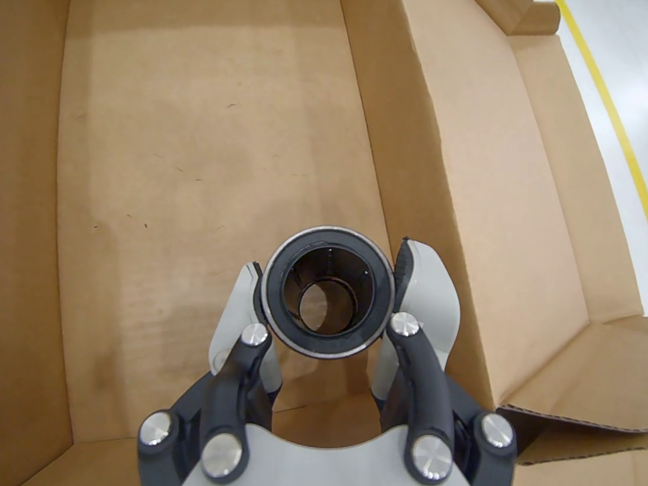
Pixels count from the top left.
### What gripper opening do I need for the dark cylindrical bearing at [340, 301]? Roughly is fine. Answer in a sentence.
The span of the dark cylindrical bearing at [340, 301] from edge to edge is 2 inches.

